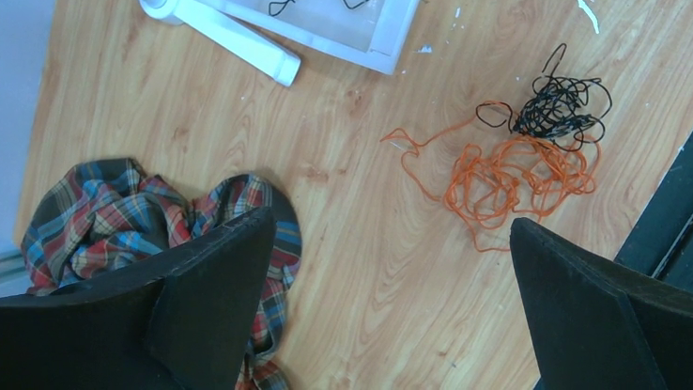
Along the line the hand is pointing, how far ahead of the fingertips does the plaid cloth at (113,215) lie?
A) 156 millimeters B) 53 millimeters C) 268 millimeters D) 91 millimeters
A
Side offset from my fingertips to the plaid cloth?
A) left by 310 millimeters B) right by 310 millimeters
A
